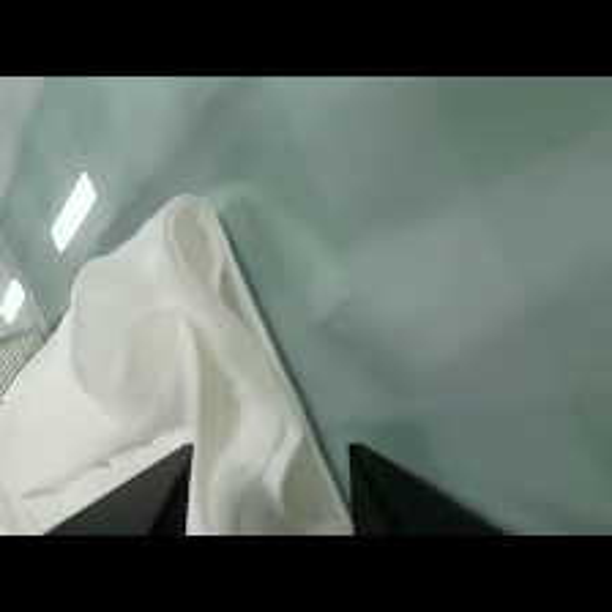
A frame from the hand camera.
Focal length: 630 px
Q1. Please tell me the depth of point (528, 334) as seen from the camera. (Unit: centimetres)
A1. About 12.1 centimetres

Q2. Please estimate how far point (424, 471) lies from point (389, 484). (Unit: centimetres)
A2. About 1.0 centimetres

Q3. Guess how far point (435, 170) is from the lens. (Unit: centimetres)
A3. About 12.3 centimetres

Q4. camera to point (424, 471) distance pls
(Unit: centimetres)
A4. About 16.1 centimetres

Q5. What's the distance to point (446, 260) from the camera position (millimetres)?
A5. About 129 millimetres

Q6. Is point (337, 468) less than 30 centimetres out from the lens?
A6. Yes

